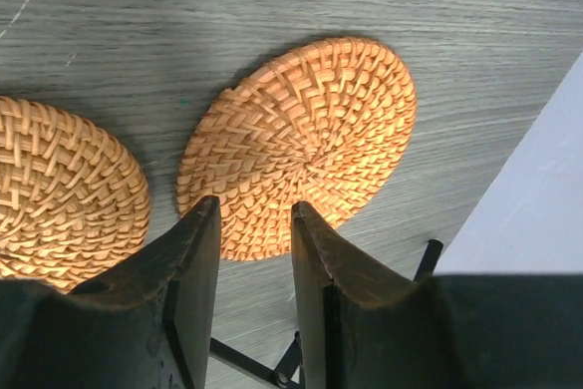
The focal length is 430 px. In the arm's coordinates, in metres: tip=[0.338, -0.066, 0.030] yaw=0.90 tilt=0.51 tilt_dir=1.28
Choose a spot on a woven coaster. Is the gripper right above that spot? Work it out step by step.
Woven coaster: pixel (301, 135)
Going straight down, the gripper lands at: (239, 185)
Gap right in the picture ≈ 0.024 m
Gap up in the picture ≈ 0.015 m
Picture right, in the arm's axes = (cos(yaw), sin(yaw)) = (cos(0.90), sin(0.90)) = (0.622, 0.783)
Picture up, in the arm's axes = (-sin(yaw), cos(yaw)) = (-0.783, 0.622)
Move = gap right · picture right + gap up · picture up = 0.024 · (0.622, 0.783) + 0.015 · (-0.783, 0.622) = (0.003, 0.028) m
Goal = tip + move = (0.338, -0.066) + (0.003, 0.028) = (0.341, -0.038) m
Distance to move = √(0.003² + 0.028²) = 0.028 m
Lined up (within 0.02 m)? 0.028 ≥ 0.02, so no
